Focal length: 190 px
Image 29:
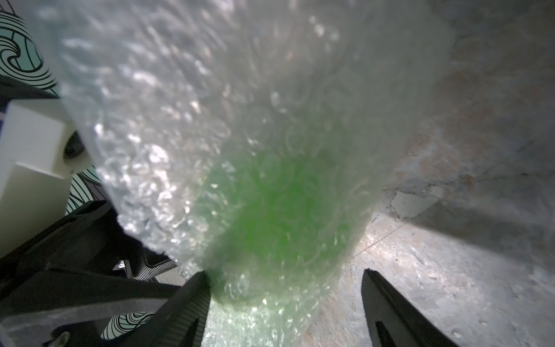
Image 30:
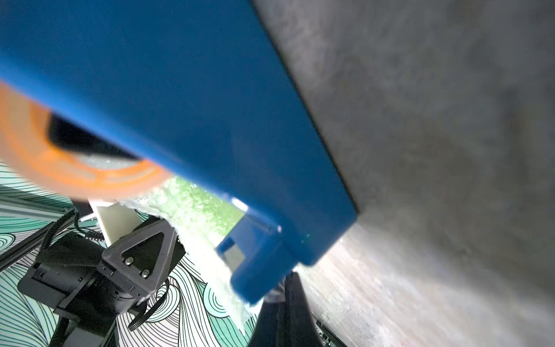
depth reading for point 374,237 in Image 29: 0.119 m
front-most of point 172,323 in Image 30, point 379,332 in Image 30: Point 379,332 in Image 30
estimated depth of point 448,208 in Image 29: 0.094 m
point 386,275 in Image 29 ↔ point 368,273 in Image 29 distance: 0.039 m
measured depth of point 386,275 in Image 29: 0.121 m
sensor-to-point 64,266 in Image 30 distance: 0.245 m
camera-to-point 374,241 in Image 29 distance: 0.120 m
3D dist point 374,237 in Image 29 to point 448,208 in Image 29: 0.040 m
